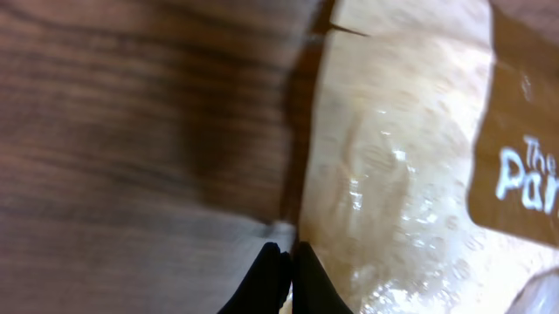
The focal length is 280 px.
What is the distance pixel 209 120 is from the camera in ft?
0.309

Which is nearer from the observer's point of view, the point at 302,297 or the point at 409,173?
the point at 302,297

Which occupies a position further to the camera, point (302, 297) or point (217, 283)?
point (217, 283)

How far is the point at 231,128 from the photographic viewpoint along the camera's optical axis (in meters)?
0.096

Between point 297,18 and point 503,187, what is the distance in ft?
0.324

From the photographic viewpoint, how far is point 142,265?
4.33 inches

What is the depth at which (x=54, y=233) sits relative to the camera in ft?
0.339

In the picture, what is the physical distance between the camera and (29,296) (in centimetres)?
11.1

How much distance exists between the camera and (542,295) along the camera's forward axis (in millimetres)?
125

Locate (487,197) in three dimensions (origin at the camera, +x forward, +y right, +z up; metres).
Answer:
(0.107, 0.079, -0.015)

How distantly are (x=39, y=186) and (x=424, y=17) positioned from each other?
138mm

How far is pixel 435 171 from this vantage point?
10.0 cm

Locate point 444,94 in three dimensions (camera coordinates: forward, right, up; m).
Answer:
(0.093, 0.054, 0.021)

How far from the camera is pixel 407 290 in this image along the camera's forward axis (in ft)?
0.370

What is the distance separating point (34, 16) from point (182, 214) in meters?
0.075

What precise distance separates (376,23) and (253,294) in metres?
0.083

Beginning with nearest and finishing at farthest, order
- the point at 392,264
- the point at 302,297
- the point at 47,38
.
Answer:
the point at 302,297, the point at 47,38, the point at 392,264

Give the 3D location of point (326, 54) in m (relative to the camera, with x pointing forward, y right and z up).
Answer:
(0.090, 0.015, 0.033)

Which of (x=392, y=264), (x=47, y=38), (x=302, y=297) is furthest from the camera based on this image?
(x=392, y=264)

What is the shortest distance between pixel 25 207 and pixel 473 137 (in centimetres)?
16.1

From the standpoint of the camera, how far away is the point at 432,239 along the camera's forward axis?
10.8 cm

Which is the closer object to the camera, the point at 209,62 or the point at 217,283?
the point at 209,62

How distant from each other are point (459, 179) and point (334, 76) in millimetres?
60
